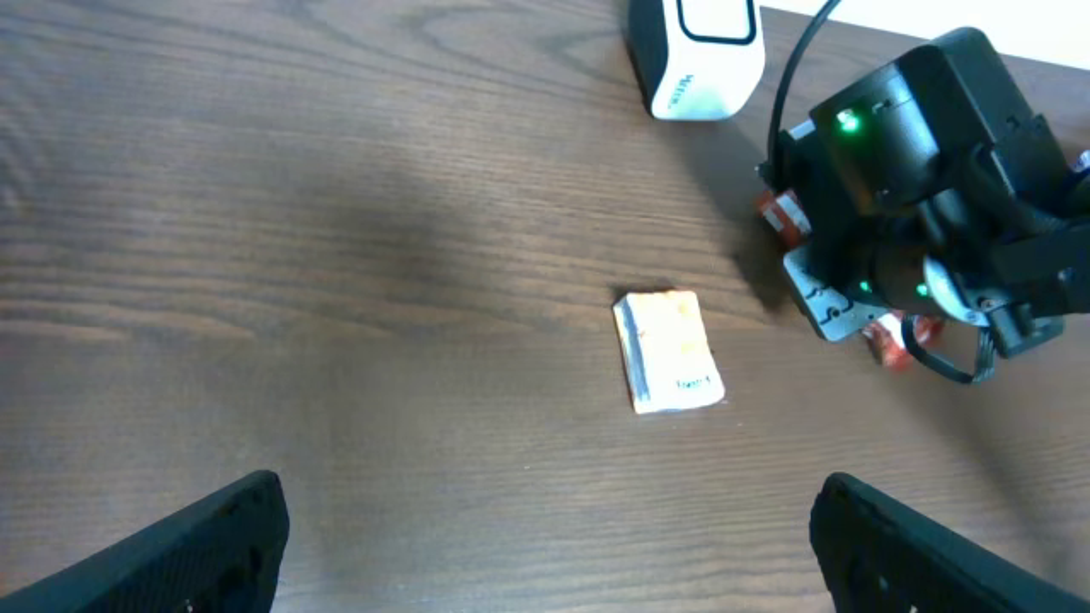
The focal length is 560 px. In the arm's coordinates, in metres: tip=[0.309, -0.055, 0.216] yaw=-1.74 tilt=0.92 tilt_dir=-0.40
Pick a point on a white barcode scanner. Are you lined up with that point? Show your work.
White barcode scanner: pixel (694, 36)
Spot straight below the gripper: (420, 541)
Offset right in the image ~ 0.154 m
Offset up in the image ~ 0.345 m
Image right, in the arm's axes = (cos(yaw), sin(yaw)) = (cos(-1.74), sin(-1.74)) = (-0.168, -0.986)
Image up, in the arm's axes = (-sin(yaw), cos(yaw)) = (0.986, -0.168)
Move = offset right * image right + offset up * image up = 0.154 * (-0.168, -0.986) + 0.345 * (0.986, -0.168) = (0.314, -0.210) m
Goal = tip + move = (0.309, -0.055) + (0.314, -0.210) = (0.623, -0.265) m
Distance to move = sqrt(0.314**2 + (-0.210)**2) = 0.378 m
Lined up (within 0.02 m)? 0.378 >= 0.02, so no
